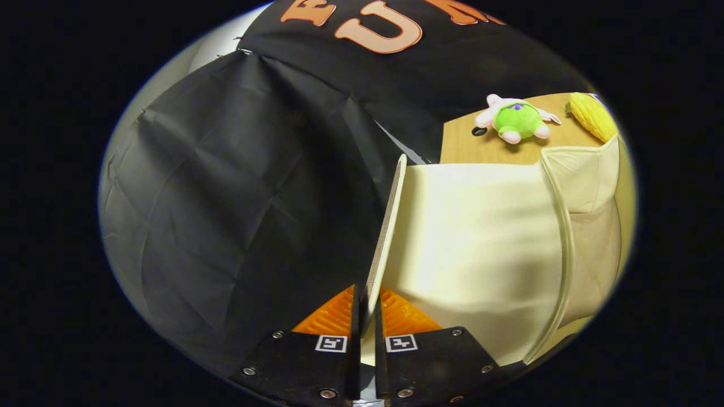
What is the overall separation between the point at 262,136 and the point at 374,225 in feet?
2.039

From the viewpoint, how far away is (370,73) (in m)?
0.577

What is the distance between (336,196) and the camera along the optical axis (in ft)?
2.326

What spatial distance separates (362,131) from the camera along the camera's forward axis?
775mm

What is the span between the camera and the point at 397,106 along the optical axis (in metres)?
0.710

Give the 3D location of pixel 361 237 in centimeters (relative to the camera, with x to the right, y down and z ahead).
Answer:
(-2.7, 12.5, 75.5)

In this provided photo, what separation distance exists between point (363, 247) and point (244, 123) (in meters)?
0.755

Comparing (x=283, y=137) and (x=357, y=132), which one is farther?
(x=357, y=132)

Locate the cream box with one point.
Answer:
(481, 237)

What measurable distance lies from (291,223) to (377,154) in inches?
20.25

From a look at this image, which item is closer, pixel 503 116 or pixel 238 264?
pixel 503 116

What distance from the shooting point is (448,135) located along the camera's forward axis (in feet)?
1.853

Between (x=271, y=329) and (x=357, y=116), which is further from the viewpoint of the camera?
(x=357, y=116)

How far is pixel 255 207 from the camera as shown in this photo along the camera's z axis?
53.5cm

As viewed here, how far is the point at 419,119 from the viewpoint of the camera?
0.741 m

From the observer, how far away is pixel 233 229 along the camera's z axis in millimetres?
486

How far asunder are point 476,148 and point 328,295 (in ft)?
2.514

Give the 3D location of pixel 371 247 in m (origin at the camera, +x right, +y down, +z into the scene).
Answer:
(0.017, 0.181, 0.781)
